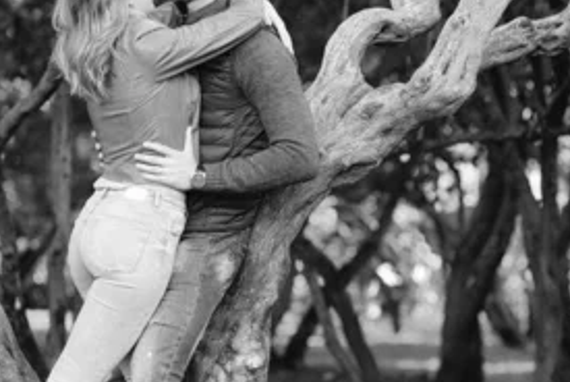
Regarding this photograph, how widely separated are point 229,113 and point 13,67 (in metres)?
8.86

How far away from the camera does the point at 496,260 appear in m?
13.4

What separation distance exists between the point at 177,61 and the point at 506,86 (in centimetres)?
576

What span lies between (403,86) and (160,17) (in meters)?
1.03

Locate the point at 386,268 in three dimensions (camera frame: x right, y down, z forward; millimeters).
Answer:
(1431, 1096, 23590)

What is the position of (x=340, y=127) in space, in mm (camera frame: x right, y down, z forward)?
(210, -238, 6296)

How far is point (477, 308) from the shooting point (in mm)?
13640

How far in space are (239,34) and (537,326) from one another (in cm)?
605

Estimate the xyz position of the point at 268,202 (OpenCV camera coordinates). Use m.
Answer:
(-0.06, 0.04, 6.12)

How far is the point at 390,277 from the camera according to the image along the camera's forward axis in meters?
24.2

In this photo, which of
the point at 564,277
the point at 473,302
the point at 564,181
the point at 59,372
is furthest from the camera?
the point at 564,181

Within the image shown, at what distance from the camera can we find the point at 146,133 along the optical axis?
5.57 metres

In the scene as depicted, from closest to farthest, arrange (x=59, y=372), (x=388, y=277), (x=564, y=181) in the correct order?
(x=59, y=372), (x=564, y=181), (x=388, y=277)

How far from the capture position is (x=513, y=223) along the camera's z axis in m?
13.4

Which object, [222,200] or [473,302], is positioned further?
[473,302]

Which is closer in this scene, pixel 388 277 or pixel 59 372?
pixel 59 372

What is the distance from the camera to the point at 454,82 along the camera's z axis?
6460 mm

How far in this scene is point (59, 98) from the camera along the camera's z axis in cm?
1000

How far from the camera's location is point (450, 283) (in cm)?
1380

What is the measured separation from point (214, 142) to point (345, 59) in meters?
0.86

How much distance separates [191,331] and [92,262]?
43 cm

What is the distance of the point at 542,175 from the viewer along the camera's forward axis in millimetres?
11242

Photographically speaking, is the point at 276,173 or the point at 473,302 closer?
the point at 276,173
